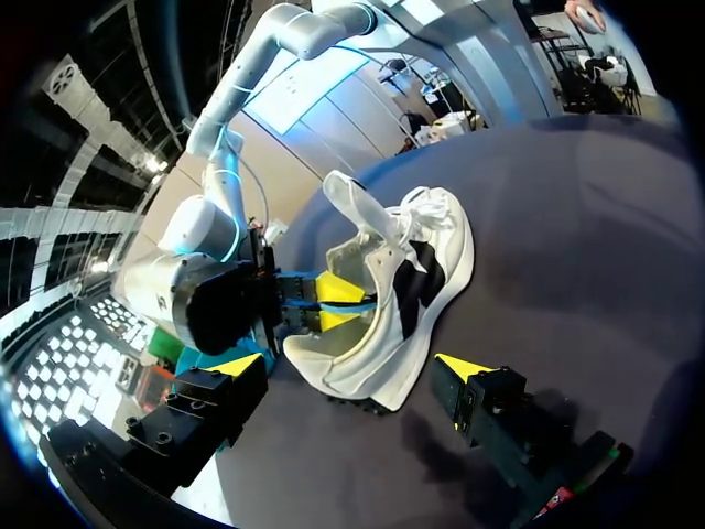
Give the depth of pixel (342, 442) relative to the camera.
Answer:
Maybe 217 mm.
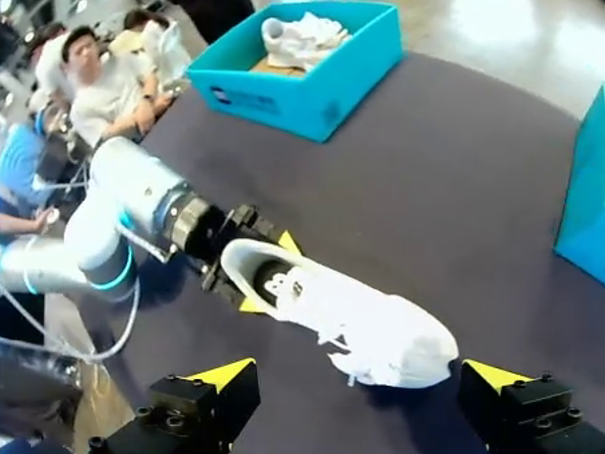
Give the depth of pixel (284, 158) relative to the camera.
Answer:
Maybe 496 mm.
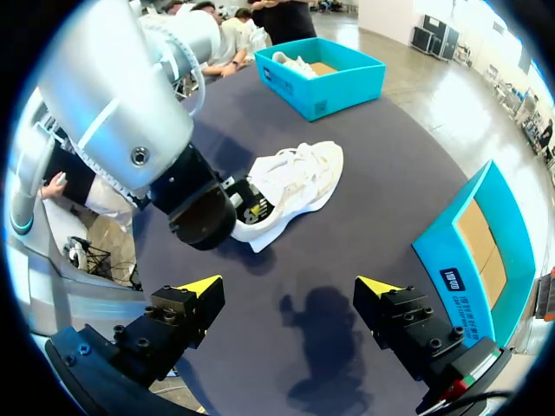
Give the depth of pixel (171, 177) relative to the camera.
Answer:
Maybe 148 mm.
